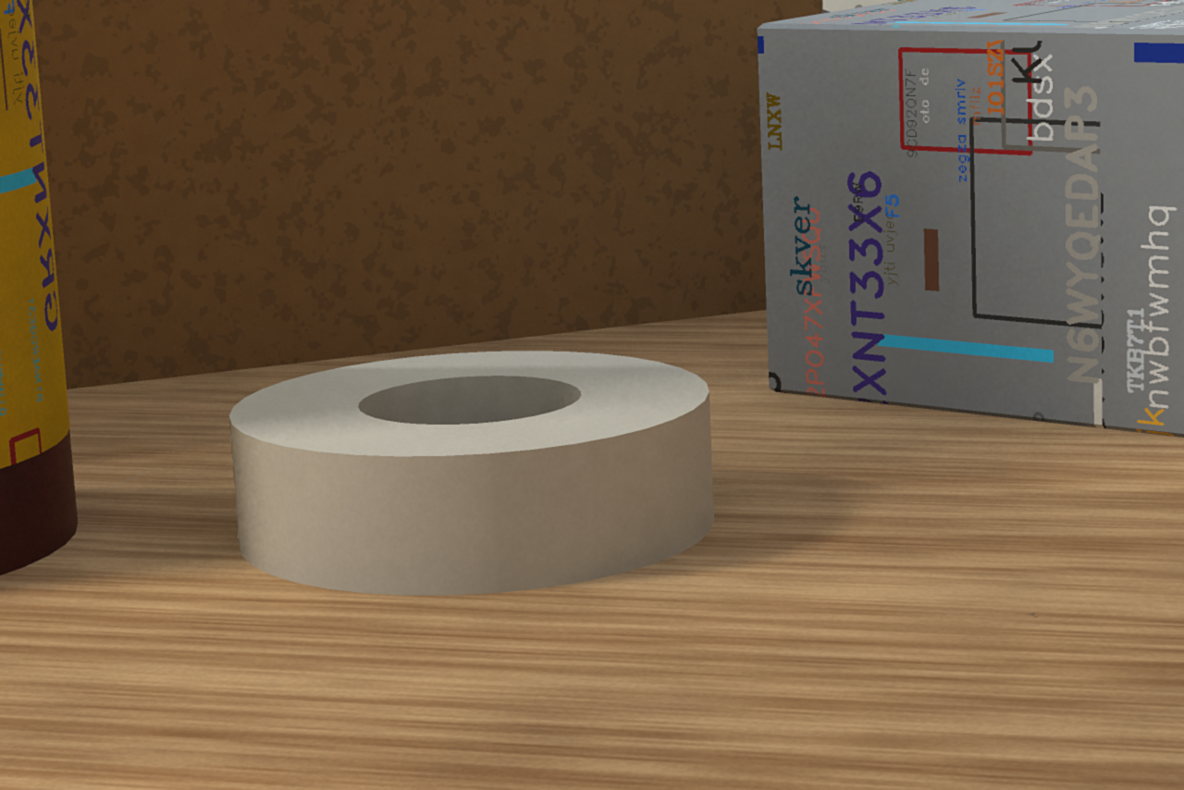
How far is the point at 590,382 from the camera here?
399 mm

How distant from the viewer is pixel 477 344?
530 millimetres

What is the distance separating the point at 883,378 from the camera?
46.1 cm

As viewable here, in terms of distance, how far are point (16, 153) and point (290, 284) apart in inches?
5.48

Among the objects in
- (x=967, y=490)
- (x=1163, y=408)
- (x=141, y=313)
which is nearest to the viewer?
(x=967, y=490)

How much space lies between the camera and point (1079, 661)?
0.32 m

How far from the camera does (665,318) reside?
545mm

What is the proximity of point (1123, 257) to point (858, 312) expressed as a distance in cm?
5.1

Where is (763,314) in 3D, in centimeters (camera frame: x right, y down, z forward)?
(3.4, -1.6, 54.7)

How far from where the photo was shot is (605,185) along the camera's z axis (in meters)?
0.54

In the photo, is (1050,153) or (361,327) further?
(361,327)

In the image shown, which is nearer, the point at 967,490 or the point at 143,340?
the point at 967,490

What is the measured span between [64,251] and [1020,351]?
0.18 m

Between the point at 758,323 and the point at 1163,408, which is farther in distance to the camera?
the point at 758,323

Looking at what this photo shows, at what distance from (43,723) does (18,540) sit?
7.0 centimetres

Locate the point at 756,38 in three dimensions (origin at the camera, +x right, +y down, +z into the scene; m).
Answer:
(0.032, -0.070, 0.540)

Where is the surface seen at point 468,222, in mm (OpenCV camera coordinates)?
(-24, -33, 527)

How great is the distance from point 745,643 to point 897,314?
13.2cm

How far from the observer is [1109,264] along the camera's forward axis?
0.43 m

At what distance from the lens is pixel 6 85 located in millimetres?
378

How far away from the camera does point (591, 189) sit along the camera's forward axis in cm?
53.4

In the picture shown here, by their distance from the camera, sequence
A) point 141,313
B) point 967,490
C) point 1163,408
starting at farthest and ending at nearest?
1. point 141,313
2. point 1163,408
3. point 967,490

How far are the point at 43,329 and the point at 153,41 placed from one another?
12.3 centimetres
